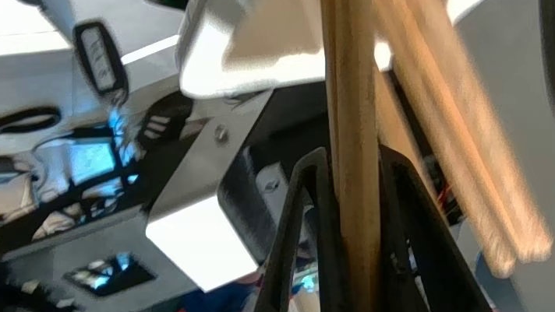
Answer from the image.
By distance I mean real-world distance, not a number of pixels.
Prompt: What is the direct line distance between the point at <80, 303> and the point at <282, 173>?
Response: 7.9 inches

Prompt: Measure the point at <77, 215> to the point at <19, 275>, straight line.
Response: 2.5 inches

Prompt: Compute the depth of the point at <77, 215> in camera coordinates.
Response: 13.2 inches

